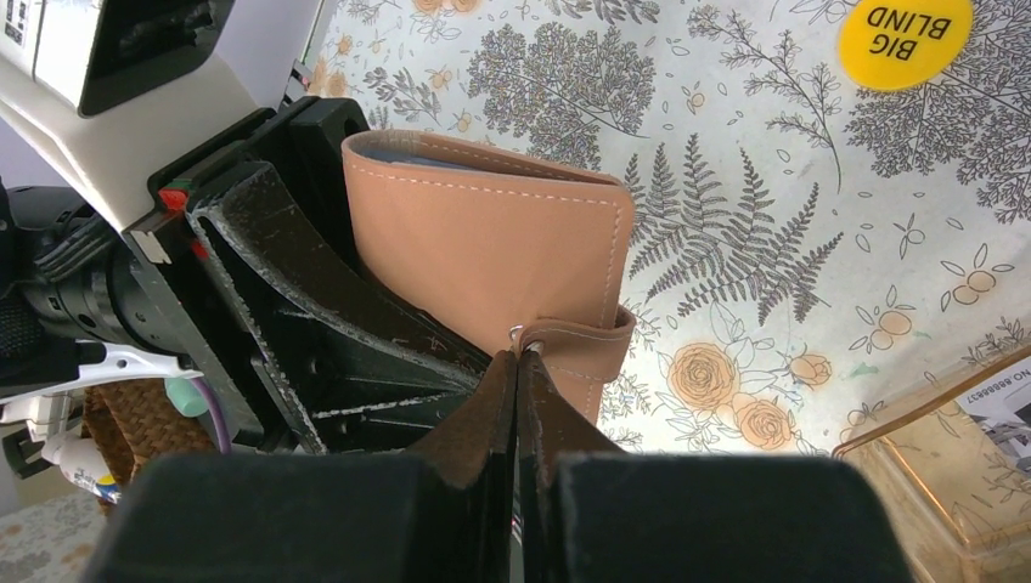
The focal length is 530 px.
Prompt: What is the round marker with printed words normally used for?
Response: Marking a player's position in poker

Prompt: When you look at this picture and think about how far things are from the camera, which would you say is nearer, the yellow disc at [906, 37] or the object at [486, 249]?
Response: The object at [486, 249]

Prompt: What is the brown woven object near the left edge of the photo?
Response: It appears to be a basket.

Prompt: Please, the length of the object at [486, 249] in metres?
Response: 0.090 m

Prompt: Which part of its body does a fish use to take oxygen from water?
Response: A fish uses its gills to take oxygen from water.

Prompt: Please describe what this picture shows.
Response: A gripper is positioned at a tan stitched case with a strap, above a surface with a botanical print, with a round yellow marker and a clear container nearby.

